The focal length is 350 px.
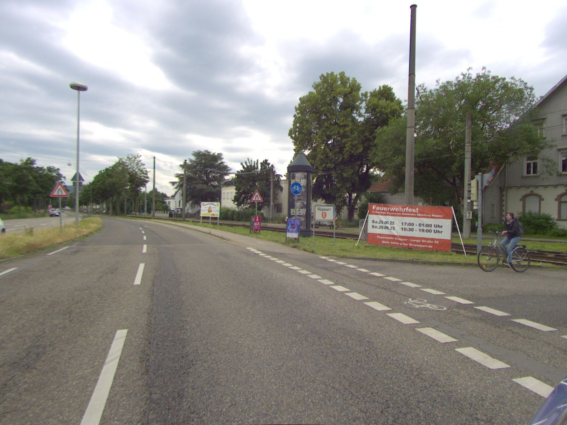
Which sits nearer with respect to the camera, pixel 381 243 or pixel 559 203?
pixel 381 243

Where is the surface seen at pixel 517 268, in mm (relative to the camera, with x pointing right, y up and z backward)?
(6847, -1584, -10196)

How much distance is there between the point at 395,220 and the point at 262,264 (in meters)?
7.52

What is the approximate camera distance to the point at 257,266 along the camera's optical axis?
9686 mm

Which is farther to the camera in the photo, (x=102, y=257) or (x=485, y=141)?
(x=485, y=141)

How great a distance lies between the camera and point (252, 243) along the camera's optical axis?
16.5 meters

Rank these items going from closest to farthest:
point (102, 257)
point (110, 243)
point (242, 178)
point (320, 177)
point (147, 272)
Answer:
point (147, 272), point (102, 257), point (110, 243), point (320, 177), point (242, 178)

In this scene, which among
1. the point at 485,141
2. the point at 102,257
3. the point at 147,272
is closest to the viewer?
the point at 147,272

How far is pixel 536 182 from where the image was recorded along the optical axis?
34.5 m

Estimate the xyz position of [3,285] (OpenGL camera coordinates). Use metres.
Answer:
(-5.51, -1.38, -7.04)

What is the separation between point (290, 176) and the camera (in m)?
21.9

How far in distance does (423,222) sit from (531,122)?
971 inches

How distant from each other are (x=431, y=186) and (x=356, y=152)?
1467cm

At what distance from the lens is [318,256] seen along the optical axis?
1213 cm

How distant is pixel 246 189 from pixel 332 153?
27065 millimetres

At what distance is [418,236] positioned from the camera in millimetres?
14617

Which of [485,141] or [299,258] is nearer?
[299,258]

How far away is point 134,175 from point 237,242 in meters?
61.8

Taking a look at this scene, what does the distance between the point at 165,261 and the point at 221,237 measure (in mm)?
9155

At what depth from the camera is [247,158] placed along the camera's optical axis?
67.2m

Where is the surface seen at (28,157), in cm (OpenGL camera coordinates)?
(-5080, 1055, -7098)

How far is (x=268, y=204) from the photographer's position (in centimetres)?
6631

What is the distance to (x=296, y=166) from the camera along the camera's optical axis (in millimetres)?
21433
